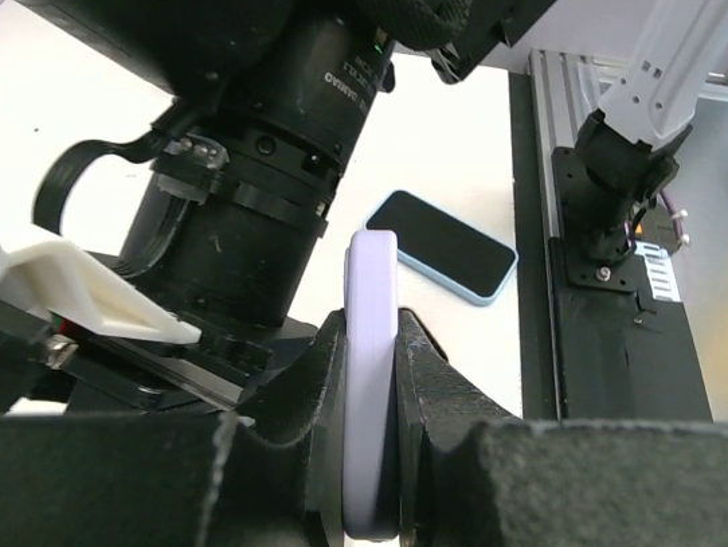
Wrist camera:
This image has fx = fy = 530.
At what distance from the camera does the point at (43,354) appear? 0.093 meters
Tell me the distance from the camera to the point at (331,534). 0.086 meters
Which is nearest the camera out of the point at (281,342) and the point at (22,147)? the point at (281,342)
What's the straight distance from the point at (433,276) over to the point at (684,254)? 0.282 meters
